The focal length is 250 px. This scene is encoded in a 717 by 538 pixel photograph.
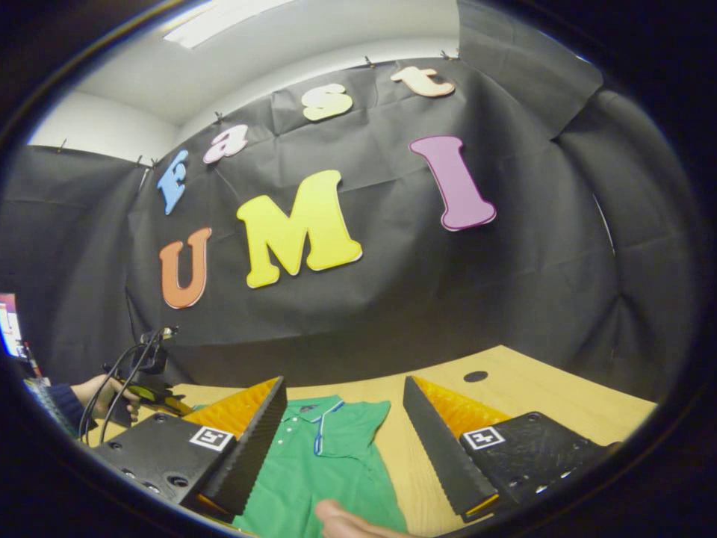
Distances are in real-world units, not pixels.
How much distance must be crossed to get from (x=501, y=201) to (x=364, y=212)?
14.74 inches

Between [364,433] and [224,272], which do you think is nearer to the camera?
[364,433]

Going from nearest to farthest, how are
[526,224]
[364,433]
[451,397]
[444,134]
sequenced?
[451,397], [364,433], [526,224], [444,134]

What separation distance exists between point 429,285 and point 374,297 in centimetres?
13.4

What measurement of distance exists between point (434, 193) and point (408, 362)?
0.489 meters

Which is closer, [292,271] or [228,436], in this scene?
[228,436]

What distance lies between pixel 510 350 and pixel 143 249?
1423mm

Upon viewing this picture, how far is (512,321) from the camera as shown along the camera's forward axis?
20.84 inches

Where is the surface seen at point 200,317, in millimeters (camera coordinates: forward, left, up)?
(648, 516, -180)

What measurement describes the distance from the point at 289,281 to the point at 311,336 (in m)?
0.176

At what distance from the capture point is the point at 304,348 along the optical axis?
0.591m

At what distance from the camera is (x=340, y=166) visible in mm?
657

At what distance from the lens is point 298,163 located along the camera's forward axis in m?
0.696

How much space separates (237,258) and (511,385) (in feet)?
2.629

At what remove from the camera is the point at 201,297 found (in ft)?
2.178

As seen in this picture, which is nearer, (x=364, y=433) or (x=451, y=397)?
(x=451, y=397)

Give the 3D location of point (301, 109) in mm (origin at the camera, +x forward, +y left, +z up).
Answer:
(752, 219, 743)

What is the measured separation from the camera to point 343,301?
0.581 m

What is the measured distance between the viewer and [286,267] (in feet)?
2.064

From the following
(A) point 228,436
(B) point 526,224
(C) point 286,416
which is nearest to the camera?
(A) point 228,436

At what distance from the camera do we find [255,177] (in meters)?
0.722

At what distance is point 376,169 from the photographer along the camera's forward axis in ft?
2.048

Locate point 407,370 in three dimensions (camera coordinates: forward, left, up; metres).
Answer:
(0.575, -0.133, -0.304)
